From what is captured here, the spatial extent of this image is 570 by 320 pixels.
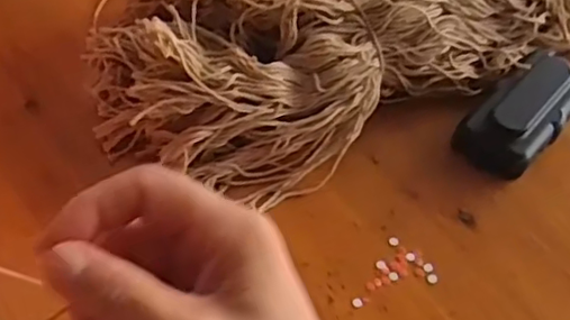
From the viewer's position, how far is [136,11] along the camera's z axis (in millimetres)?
456

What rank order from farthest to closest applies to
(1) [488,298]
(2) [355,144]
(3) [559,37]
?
1. (3) [559,37]
2. (2) [355,144]
3. (1) [488,298]

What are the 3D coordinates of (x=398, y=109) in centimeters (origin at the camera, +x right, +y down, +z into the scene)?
(7.7, -3.4, 47.6)

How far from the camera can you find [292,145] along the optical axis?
0.43 m

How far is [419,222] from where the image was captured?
1.389ft

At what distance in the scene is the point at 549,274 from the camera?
1.343 feet

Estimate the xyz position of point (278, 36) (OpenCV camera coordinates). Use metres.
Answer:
(-0.005, -0.080, 0.449)

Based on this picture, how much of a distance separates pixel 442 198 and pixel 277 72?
0.13m

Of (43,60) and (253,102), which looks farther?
(43,60)

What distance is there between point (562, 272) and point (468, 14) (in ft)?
0.60

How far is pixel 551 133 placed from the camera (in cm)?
45.7

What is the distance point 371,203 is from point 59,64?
0.24m

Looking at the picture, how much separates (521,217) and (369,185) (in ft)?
0.31

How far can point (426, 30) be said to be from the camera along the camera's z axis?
1.504 ft

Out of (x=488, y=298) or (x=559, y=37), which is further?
(x=559, y=37)

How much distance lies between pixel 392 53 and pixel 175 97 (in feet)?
0.48

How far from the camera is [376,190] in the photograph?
43.6cm

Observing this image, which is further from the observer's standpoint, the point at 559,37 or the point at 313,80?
the point at 559,37

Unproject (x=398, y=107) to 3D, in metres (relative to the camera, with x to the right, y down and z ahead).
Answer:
(0.077, -0.036, 0.476)

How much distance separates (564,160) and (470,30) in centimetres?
10.7

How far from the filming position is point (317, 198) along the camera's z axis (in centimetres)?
42.9

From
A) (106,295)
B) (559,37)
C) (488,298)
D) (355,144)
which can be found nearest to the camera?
(106,295)

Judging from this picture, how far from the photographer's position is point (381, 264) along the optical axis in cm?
40.5
